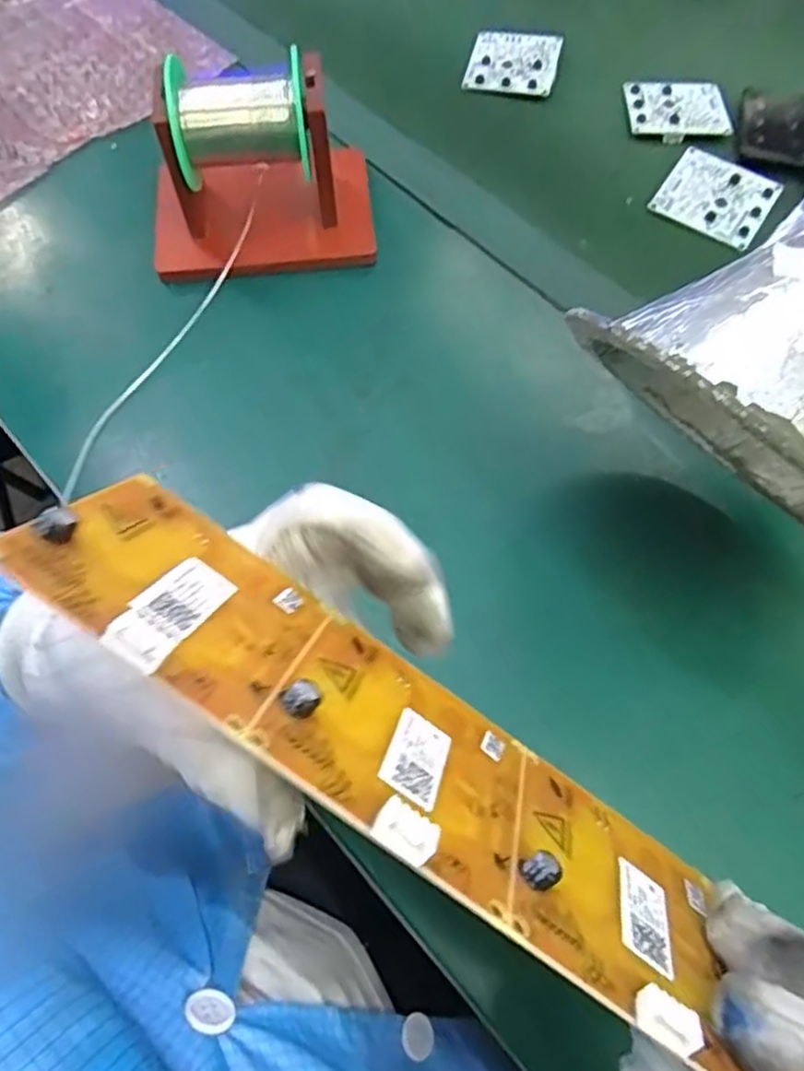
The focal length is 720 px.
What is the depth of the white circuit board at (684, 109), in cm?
53.5
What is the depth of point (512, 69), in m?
0.553
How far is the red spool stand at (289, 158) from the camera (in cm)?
43.1
